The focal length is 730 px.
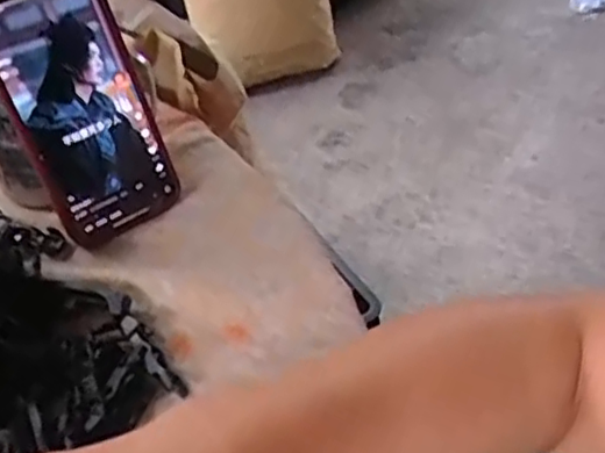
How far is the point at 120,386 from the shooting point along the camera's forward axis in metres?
0.360

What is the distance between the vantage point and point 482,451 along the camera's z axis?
1.055ft

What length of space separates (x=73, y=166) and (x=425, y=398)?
24.5cm

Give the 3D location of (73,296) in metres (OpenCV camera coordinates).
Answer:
(-0.125, 0.039, 0.400)

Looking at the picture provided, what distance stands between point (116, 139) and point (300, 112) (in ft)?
3.869

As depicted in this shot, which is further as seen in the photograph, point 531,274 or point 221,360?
point 531,274

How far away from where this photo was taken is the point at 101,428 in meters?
0.345

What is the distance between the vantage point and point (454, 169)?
4.987 feet

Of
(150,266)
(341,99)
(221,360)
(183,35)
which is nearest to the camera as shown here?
(221,360)

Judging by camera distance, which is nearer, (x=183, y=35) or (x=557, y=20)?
(x=183, y=35)

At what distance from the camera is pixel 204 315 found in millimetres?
399

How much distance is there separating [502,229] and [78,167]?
3.648ft

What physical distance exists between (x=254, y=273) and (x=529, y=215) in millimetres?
1149

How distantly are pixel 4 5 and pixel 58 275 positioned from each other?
5.84 inches

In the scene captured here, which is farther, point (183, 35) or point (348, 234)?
point (348, 234)

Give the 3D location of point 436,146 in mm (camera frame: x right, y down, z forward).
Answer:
(283, -168, 1521)

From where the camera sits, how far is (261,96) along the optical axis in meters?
1.593

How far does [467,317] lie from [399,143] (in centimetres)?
121.9

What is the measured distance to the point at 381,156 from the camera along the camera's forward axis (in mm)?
1529

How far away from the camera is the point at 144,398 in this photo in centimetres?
36.1

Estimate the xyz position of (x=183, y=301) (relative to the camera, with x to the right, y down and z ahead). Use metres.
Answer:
(-0.066, 0.042, 0.404)

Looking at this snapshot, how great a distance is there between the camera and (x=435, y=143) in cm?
152.1

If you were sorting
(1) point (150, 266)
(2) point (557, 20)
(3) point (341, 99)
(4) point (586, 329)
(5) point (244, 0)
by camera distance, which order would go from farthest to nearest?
(2) point (557, 20) > (3) point (341, 99) > (5) point (244, 0) > (1) point (150, 266) > (4) point (586, 329)
